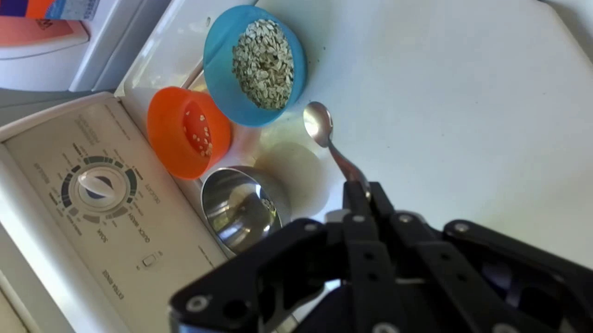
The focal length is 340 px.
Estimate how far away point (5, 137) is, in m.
0.438
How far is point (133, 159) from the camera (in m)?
0.491
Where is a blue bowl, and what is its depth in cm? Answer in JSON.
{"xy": [239, 109], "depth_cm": 38.4}
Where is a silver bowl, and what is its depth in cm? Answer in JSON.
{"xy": [246, 207], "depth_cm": 42.9}
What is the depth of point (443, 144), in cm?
31.9
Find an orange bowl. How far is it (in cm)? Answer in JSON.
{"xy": [188, 125], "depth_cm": 47.8}
